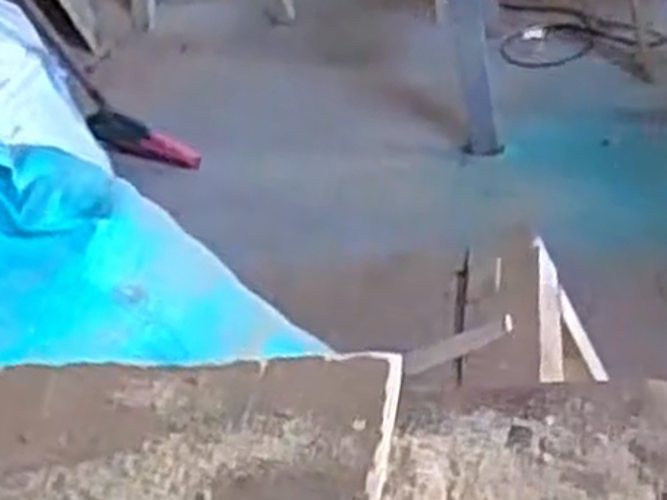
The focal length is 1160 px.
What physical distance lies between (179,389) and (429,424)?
4.67 inches

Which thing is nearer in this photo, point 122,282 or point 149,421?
point 149,421

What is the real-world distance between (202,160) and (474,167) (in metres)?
0.546

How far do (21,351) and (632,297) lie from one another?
95.6 centimetres

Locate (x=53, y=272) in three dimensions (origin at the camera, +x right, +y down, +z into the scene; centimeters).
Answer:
(-28.0, 2.1, 127.5)

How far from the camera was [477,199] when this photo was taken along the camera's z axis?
2134 millimetres

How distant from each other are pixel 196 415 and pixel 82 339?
28.39 inches

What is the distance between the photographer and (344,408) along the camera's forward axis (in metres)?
0.529

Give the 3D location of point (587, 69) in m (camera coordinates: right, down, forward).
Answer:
(0.522, -0.374, 2.337)

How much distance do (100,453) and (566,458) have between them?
0.199 metres

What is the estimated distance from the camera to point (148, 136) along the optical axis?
2332 millimetres

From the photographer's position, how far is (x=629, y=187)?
206.0cm

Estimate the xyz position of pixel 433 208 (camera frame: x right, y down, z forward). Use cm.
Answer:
(18.7, -7.7, 214.5)

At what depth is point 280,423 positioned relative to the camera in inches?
20.77

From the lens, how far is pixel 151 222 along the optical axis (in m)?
1.374

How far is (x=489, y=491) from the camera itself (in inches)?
18.97

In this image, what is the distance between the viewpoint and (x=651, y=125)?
7.033 feet

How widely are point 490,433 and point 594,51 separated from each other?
2009 millimetres

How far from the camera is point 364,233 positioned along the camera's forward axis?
223.0 cm
